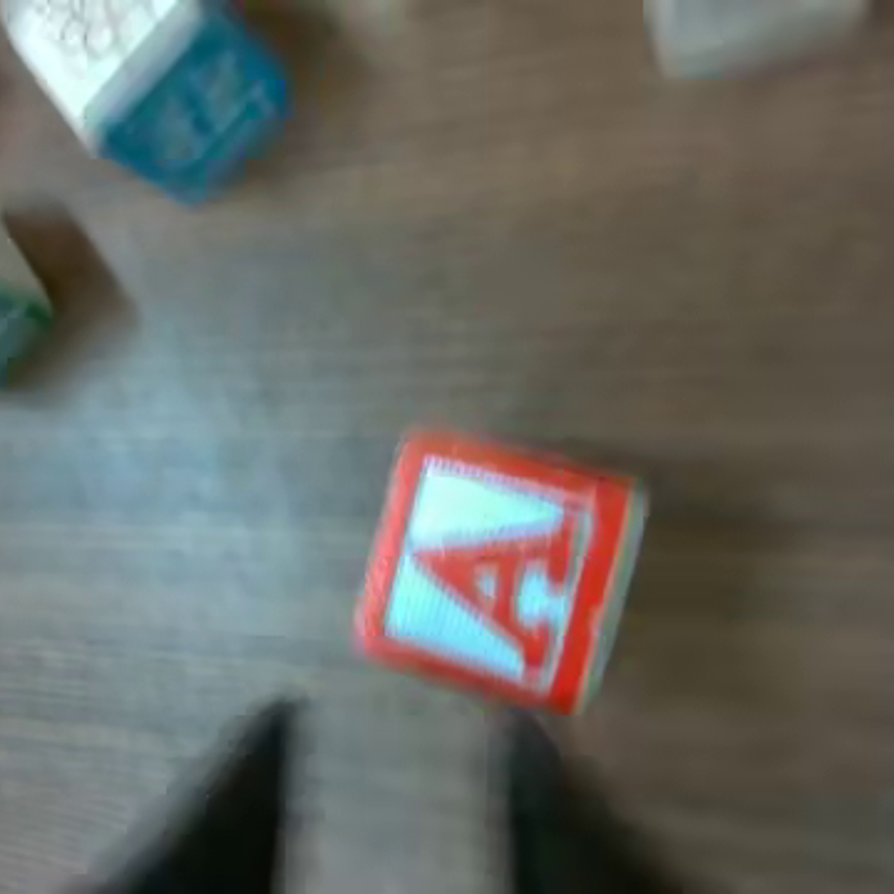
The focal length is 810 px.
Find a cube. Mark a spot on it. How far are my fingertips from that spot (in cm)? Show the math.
Where the fingertips would meet: at (395, 740), depth ≈ 9.5 cm
Cube: at (512, 525), depth ≈ 10.0 cm
Forward = object depth - fingertip depth = 10.0 - 9.5 = 0.5 cm
Right of the fingertips ≈ 1.5 cm
Down from the fingertips ≈ -2.5 cm
Straight-line distance = sqrt(forward^2 + right^2 + down^2) = sqrt(0.5^2 + 1.5^2 + (-2.5)^2) = 3.0 cm
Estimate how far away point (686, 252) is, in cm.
12.4
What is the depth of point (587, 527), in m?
0.097
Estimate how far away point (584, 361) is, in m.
0.128
